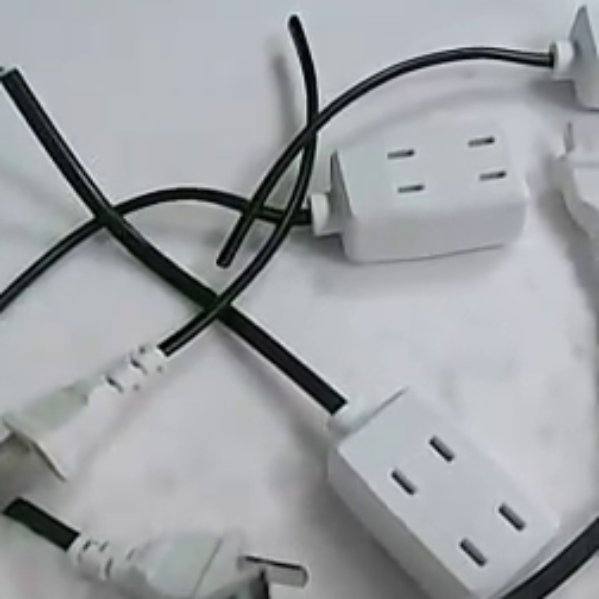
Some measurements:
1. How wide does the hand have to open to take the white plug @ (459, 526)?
2.7 cm.
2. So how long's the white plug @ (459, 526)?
4.9 cm.
